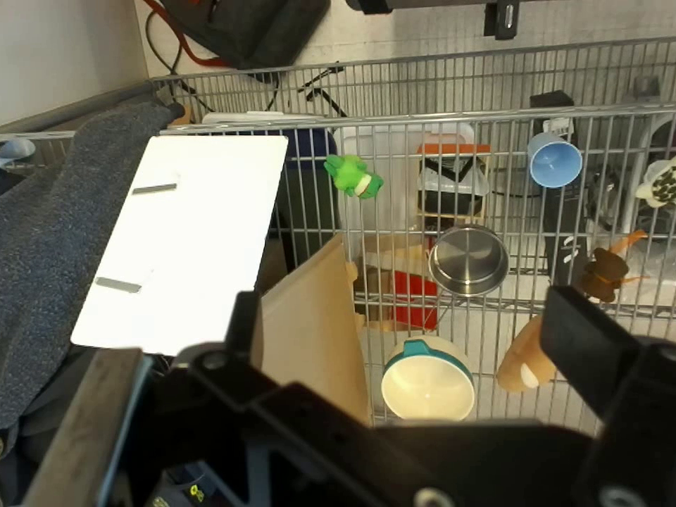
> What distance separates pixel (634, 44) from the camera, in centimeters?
around 109.9 centimetres
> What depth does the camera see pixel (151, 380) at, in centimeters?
around 10.8 centimetres
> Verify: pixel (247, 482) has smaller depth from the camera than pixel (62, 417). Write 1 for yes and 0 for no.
1
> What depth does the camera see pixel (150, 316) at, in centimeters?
around 60.0 centimetres
